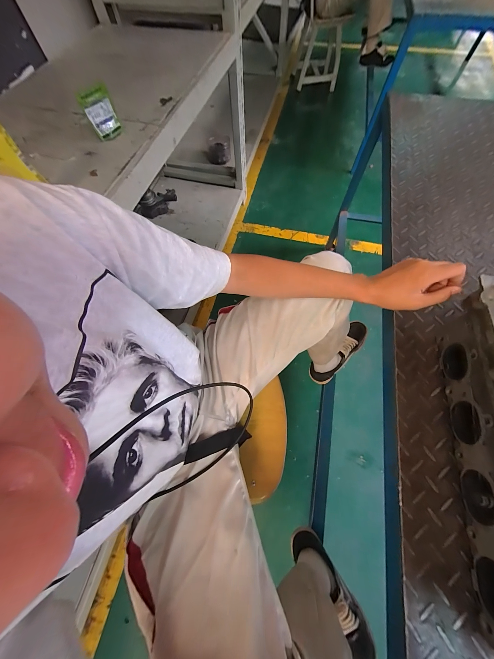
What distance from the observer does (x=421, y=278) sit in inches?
12.77

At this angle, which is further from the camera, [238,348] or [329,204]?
[329,204]

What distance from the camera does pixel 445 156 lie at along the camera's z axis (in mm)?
609

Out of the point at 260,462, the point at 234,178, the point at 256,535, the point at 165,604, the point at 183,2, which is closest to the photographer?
the point at 165,604

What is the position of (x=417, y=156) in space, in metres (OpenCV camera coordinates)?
(0.463, -0.468, 0.611)

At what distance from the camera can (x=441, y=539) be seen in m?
0.31

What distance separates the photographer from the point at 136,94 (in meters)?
0.79

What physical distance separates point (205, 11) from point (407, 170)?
0.99 m

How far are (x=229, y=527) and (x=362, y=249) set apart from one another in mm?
1495

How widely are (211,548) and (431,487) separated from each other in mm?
335

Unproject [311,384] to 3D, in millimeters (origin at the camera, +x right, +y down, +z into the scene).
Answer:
(301, 256, 1048)

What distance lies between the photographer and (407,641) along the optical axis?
266mm

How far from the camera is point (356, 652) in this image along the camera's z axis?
0.52 meters

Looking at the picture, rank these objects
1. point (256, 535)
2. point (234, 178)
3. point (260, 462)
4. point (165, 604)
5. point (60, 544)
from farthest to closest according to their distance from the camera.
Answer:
point (234, 178)
point (260, 462)
point (256, 535)
point (165, 604)
point (60, 544)

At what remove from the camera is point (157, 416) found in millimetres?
325

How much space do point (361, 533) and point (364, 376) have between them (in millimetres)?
597

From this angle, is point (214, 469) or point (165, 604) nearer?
point (165, 604)

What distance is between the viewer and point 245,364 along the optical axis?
0.47 m

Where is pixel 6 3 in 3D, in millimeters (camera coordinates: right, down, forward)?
(-754, -1022, 705)

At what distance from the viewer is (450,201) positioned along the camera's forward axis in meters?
0.55

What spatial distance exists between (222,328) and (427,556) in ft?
1.52

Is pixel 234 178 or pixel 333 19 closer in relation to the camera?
pixel 234 178

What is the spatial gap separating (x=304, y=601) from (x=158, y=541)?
30.6 centimetres
